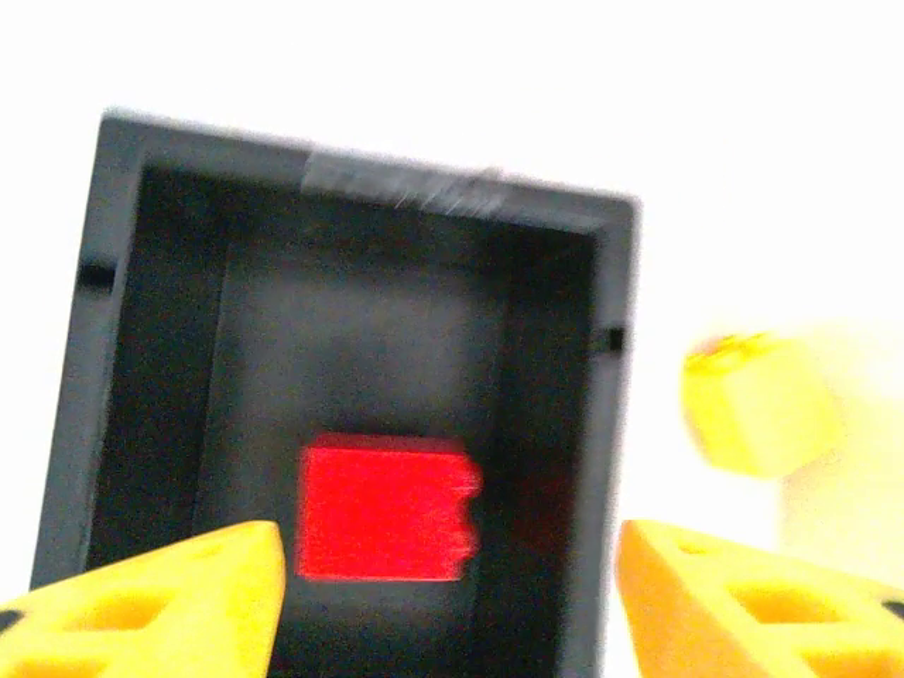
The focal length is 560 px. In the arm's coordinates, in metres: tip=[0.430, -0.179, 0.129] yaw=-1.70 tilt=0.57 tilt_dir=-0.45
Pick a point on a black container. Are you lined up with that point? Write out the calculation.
Black container: at (274, 295)
Where the gripper would land: (403, 487)
Gap right in the picture ≈ -0.039 m
Gap up in the picture ≈ 0.059 m
Picture right, in the arm's axes = (cos(yaw), sin(yaw)) = (cos(-1.70), sin(-1.70)) = (-0.129, -0.992)
Picture up, in the arm's axes = (-sin(yaw), cos(yaw)) = (0.992, -0.129)
Move = gap right × picture right + gap up × picture up = -0.039 × (-0.129, -0.992) + 0.059 × (0.992, -0.129) = (0.064, 0.031) m
New position = tip + move = (0.430, -0.179) + (0.064, 0.031) = (0.494, -0.148) m
Distance to move = √(0.064² + 0.031²) = 0.071 m
Lined up (within 0.02 m)? 0.071 ≥ 0.02, so no
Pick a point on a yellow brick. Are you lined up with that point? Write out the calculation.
Yellow brick: at (760, 410)
Where the gripper would land: (403, 487)
Gap right in the picture ≈ 0.122 m
Gap up in the picture ≈ 0.018 m
Picture right, in the arm's axes = (cos(yaw), sin(yaw)) = (cos(-1.70), sin(-1.70)) = (-0.129, -0.992)
Picture up, in the arm's axes = (-sin(yaw), cos(yaw)) = (0.992, -0.129)
Move = gap right × picture right + gap up × picture up = 0.122 × (-0.129, -0.992) + 0.018 × (0.992, -0.129) = (0.002, -0.123) m
New position = tip + move = (0.430, -0.179) + (0.002, -0.123) = (0.432, -0.302) m
Distance to move = √(0.002² + (-0.123)²) = 0.123 m
Lined up (within 0.02 m)? 0.123 ≥ 0.02, so no
